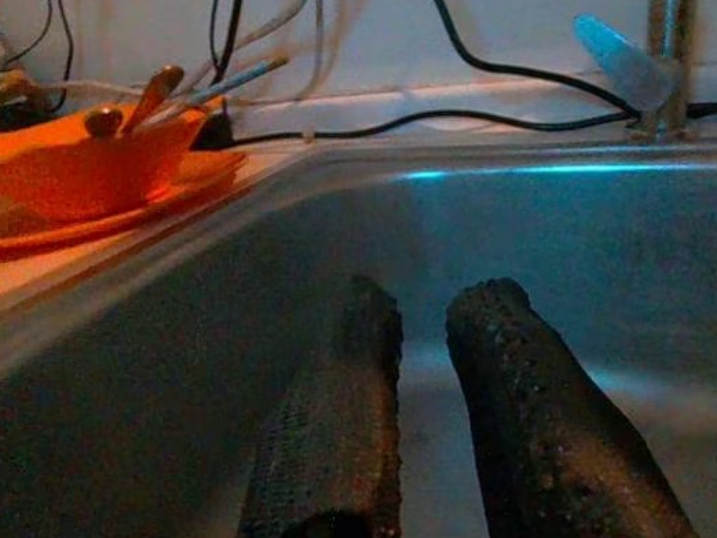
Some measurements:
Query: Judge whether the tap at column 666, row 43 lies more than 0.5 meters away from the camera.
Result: no
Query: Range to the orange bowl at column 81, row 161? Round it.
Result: Its depth is about 34 centimeters.
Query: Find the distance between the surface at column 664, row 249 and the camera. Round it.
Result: The depth is 33 centimeters.
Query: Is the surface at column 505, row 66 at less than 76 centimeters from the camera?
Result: yes
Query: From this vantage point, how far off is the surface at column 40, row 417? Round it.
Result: Maybe 23 centimeters.
